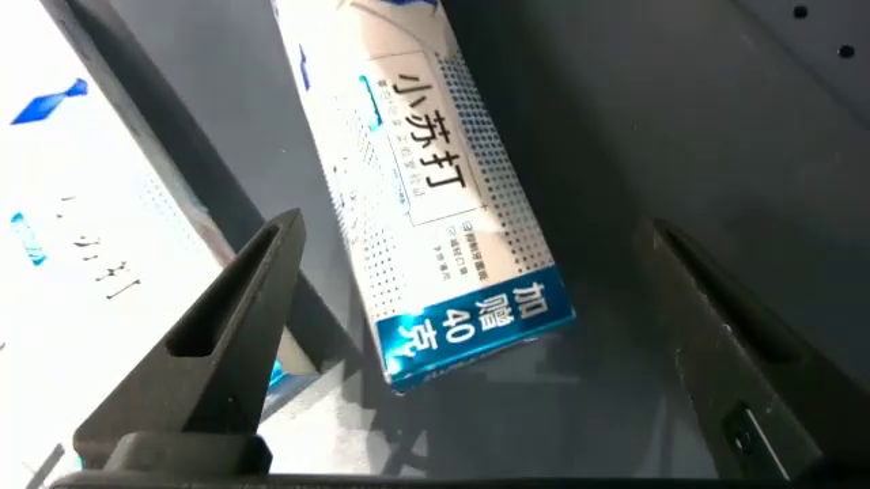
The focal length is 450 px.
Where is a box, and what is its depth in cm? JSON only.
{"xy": [464, 294], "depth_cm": 11.6}
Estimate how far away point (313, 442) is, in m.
0.145
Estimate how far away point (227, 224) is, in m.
0.169
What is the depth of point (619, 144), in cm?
17.4
